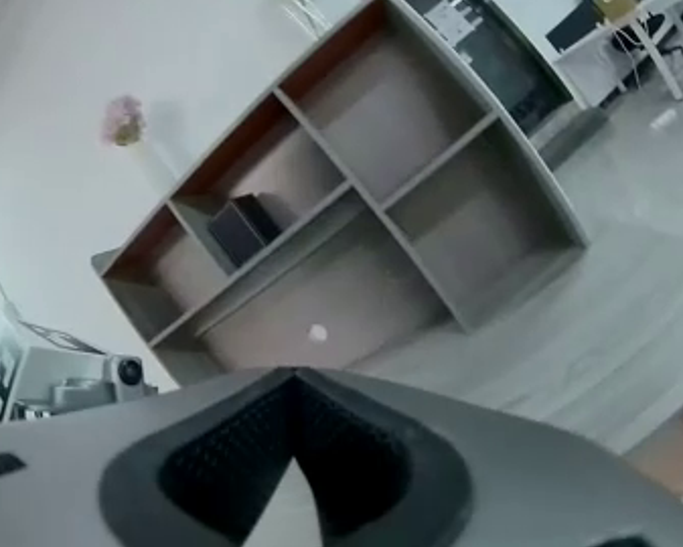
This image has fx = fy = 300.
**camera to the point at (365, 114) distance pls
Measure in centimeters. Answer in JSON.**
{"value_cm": 50.3}

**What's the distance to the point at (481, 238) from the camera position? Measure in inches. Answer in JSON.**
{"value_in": 21.7}

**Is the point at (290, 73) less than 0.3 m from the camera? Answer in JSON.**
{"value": false}

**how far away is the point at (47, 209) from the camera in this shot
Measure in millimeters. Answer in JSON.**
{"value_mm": 678}

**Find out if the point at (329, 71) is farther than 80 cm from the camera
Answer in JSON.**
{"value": false}

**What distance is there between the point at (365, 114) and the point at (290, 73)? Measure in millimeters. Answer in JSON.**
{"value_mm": 152}

